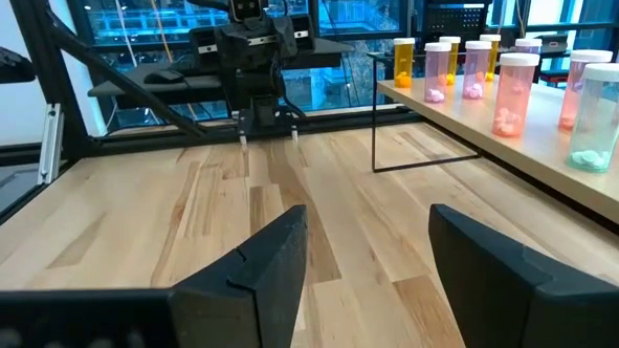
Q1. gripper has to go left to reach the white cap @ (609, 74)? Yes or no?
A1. no

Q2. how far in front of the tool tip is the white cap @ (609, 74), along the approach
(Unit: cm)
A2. 11.2

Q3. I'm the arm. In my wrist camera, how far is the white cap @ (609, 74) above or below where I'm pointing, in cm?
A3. up 3.2

